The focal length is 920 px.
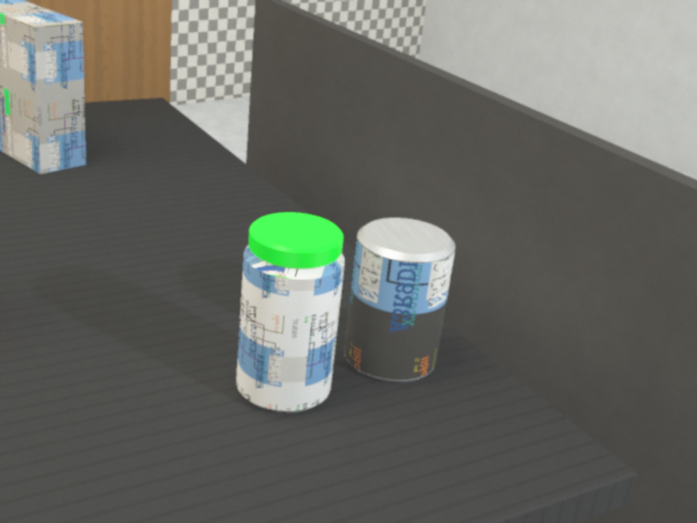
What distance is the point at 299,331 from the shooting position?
2.059 feet

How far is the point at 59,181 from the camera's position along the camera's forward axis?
1.01 metres

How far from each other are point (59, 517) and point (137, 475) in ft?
0.19

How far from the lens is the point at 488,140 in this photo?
0.96 meters

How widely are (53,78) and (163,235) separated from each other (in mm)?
236

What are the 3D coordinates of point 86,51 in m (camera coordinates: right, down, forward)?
(-0.362, -0.291, 1.259)

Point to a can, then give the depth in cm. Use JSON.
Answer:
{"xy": [397, 299], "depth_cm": 67.9}

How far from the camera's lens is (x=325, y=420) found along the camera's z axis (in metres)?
0.66

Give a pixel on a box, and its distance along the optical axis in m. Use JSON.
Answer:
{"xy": [16, 79], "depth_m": 1.011}

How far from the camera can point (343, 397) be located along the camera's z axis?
688 millimetres

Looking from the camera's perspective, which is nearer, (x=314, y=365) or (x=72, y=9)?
(x=314, y=365)

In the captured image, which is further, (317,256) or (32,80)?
(32,80)

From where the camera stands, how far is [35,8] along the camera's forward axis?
1.03 metres

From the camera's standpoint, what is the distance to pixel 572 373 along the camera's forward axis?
906 mm

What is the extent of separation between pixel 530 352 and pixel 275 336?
404 millimetres

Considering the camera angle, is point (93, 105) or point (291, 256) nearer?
point (291, 256)

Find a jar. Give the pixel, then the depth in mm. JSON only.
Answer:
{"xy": [289, 311], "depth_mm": 620}

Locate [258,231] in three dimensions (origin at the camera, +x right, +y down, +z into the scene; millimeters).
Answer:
(-61, -20, 623)

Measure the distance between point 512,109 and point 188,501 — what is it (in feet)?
1.76

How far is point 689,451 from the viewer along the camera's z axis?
0.80 meters
